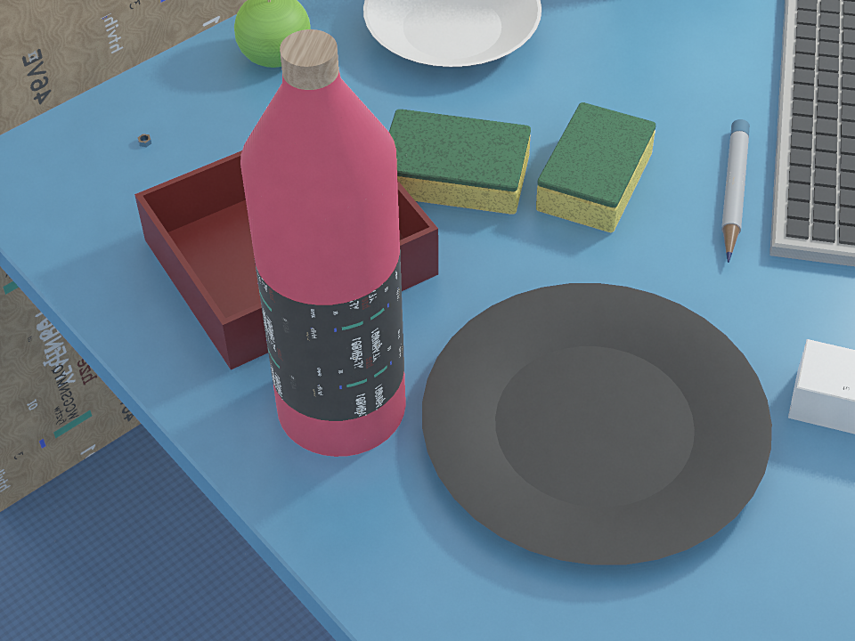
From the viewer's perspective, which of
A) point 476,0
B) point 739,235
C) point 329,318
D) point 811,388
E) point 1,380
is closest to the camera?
point 329,318

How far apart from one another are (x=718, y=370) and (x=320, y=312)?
300mm

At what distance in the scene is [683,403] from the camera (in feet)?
3.32

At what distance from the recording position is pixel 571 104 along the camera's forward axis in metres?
1.21

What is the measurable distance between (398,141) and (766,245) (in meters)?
0.29

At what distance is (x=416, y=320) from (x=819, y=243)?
301 millimetres

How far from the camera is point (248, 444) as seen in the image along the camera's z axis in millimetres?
1000

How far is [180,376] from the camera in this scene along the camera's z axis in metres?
1.04

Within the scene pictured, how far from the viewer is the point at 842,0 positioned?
1272mm

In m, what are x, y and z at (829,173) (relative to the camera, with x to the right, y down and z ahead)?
(0.305, -0.112, 1.135)

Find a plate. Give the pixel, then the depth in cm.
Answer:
(597, 424), 100.3 cm

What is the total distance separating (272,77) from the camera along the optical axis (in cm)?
123.8

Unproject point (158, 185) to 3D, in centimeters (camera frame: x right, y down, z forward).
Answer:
(-19.6, -9.8, 108.9)

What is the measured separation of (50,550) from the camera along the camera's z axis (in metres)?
1.79

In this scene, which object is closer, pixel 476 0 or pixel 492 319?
pixel 492 319

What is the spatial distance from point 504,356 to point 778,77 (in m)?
0.38

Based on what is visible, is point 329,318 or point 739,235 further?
point 739,235

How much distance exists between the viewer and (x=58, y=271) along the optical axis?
3.615 ft

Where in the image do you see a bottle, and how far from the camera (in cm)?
(327, 255), 84.1 cm
